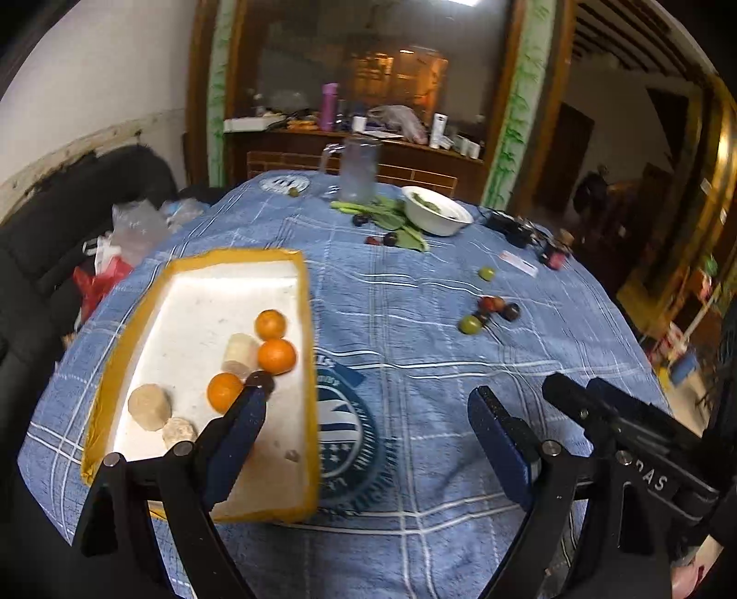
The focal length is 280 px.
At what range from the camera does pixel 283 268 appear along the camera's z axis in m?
0.34

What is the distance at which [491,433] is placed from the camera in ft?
0.28

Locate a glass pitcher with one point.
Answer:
(362, 171)

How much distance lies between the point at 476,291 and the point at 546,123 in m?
1.15

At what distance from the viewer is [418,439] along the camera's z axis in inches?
8.70

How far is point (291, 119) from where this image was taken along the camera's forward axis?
3.527ft

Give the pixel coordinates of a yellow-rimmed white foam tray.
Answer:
(304,323)

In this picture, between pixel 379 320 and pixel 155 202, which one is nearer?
pixel 379 320

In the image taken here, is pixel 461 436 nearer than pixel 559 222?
Yes

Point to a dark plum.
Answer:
(260, 380)

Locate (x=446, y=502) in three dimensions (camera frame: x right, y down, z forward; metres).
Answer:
(0.061, 0.149, 0.177)

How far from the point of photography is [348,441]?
8.16 inches

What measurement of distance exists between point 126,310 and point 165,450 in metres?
0.20

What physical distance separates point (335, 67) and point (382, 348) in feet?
4.47

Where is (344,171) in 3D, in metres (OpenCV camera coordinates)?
(-0.045, -0.281, 0.525)

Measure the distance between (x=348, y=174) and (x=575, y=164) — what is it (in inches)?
196.69

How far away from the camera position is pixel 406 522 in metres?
0.16

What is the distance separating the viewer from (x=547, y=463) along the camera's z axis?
0.06 meters

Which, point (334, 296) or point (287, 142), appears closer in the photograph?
point (334, 296)

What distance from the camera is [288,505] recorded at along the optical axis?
6.41 inches
